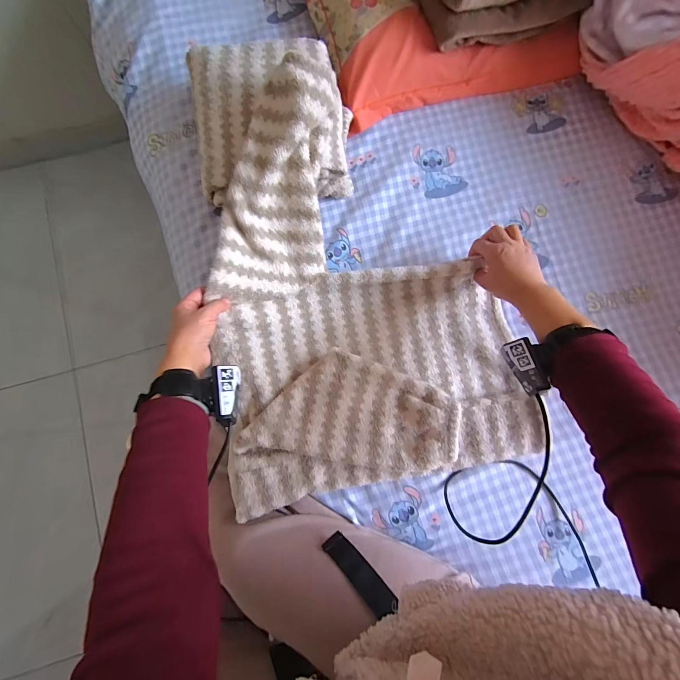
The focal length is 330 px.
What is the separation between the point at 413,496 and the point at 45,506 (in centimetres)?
148.0

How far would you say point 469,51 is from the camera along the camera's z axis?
0.60 m

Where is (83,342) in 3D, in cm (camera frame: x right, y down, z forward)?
(-87.7, 0.9, 112.0)

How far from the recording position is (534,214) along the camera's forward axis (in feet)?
2.02

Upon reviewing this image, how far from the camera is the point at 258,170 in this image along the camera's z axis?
482mm

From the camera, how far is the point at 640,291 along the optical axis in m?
0.60

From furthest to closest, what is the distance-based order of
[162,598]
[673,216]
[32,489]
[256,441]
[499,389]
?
[32,489] → [673,216] → [499,389] → [256,441] → [162,598]

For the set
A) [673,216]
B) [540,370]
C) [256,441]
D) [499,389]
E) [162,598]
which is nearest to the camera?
[162,598]

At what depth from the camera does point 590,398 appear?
344 millimetres

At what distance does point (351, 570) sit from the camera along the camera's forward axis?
42.5 centimetres

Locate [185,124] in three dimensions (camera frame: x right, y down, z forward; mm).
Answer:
(-278, -388, 591)

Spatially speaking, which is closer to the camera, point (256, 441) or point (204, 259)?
point (256, 441)

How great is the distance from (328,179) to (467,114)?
0.33m

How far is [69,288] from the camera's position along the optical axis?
3.793ft

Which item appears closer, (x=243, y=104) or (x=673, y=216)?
(x=243, y=104)

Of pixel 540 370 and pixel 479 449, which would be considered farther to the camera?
pixel 479 449

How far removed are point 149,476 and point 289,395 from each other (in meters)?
0.24

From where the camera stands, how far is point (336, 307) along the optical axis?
0.54 metres

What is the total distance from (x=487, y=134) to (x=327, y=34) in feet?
1.17

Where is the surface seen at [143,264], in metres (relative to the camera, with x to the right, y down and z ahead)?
(-0.780, -0.302, 1.305)

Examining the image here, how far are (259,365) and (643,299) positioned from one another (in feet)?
2.27

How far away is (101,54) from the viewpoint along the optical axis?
0.68 m

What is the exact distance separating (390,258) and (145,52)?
0.61 meters
